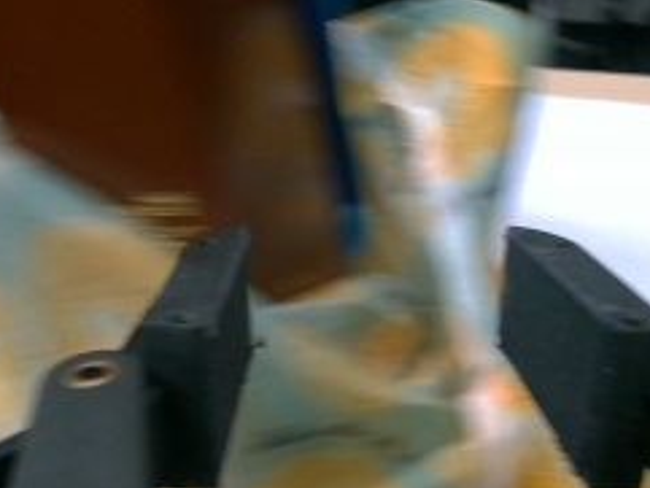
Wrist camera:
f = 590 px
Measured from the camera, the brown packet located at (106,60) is 4.6 inches away.
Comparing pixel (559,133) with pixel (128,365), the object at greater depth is pixel (559,133).
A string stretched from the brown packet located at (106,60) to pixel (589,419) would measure 4.2 inches.
